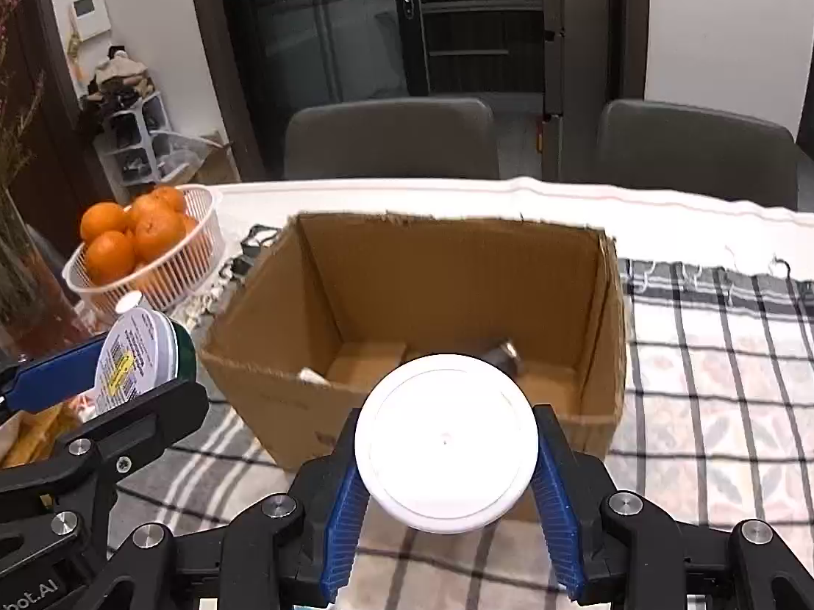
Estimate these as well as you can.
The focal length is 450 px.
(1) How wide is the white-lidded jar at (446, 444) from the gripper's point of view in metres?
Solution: ~0.039 metres
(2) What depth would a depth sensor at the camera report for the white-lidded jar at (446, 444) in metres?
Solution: ~0.092 metres
